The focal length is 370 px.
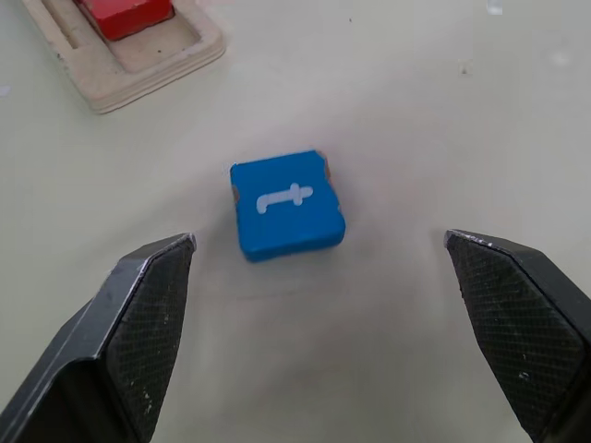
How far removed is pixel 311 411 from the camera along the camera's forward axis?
0.091 meters

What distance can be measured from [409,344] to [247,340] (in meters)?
0.044

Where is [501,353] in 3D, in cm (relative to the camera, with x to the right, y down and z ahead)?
(4.4, 2.8, 7.5)

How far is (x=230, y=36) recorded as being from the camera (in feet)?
0.507

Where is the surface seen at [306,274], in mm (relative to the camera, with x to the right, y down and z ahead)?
(4, 16, 109)

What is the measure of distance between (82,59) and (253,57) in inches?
2.72

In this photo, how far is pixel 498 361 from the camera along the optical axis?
77 mm

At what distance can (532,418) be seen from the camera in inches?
2.60

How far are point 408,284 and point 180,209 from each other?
7.5cm

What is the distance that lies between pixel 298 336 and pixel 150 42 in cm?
13.4

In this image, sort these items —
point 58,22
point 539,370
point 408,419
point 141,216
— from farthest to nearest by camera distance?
point 58,22 → point 141,216 → point 408,419 → point 539,370

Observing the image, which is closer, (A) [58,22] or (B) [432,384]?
(B) [432,384]

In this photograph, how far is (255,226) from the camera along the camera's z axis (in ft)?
0.344

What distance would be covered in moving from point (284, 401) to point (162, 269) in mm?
47

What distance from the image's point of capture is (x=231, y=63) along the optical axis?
0.483ft

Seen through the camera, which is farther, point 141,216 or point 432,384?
point 141,216

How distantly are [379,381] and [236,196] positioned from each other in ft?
0.211

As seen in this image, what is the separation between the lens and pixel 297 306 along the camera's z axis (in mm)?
105

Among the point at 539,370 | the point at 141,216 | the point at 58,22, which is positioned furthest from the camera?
the point at 58,22

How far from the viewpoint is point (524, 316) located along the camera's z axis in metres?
0.069

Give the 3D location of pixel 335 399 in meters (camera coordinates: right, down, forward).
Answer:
(0.011, 0.045, 0.092)

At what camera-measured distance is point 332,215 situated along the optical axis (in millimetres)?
106
